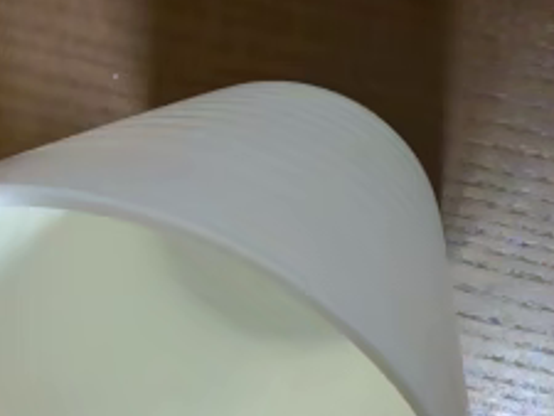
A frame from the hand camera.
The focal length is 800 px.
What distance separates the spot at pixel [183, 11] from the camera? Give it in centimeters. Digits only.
15.0
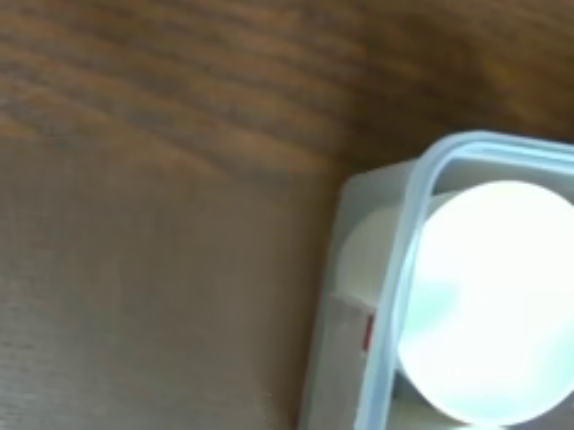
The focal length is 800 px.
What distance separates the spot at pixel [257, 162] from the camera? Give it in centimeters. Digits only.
32.5
